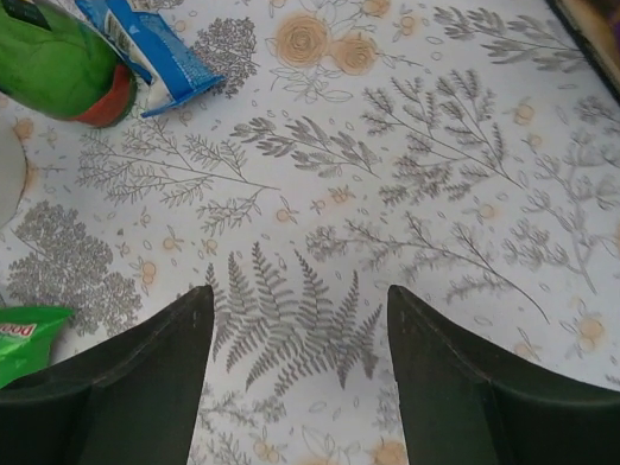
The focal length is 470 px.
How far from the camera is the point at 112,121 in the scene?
0.349 metres

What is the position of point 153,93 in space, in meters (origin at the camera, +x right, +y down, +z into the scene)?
(-0.109, -0.098, 0.325)

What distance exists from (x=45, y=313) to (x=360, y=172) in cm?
24.2

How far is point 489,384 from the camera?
0.241 ft

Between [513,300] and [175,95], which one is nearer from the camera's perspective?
[513,300]

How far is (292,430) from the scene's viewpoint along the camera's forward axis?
312 mm

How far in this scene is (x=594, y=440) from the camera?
4.8 centimetres

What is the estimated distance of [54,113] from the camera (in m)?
0.309

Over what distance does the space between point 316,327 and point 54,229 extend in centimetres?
22.2

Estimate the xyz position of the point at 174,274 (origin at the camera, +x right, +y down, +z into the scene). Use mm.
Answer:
(-99, 31, 339)

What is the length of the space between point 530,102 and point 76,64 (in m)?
0.290

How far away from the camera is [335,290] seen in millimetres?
315

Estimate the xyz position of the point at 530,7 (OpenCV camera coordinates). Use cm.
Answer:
(14.5, -14.8, 30.8)

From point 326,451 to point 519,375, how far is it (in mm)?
259

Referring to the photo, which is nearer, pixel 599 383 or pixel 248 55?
pixel 599 383

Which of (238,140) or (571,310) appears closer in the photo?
(571,310)

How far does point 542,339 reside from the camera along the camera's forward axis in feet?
0.943

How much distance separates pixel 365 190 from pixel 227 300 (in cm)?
12.3

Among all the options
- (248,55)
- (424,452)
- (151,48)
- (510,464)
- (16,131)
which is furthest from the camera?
(16,131)

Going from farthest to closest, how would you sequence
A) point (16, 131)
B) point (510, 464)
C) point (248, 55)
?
1. point (16, 131)
2. point (248, 55)
3. point (510, 464)

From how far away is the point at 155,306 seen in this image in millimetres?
340

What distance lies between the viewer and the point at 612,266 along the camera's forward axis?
284 millimetres

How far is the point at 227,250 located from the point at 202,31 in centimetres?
16.9
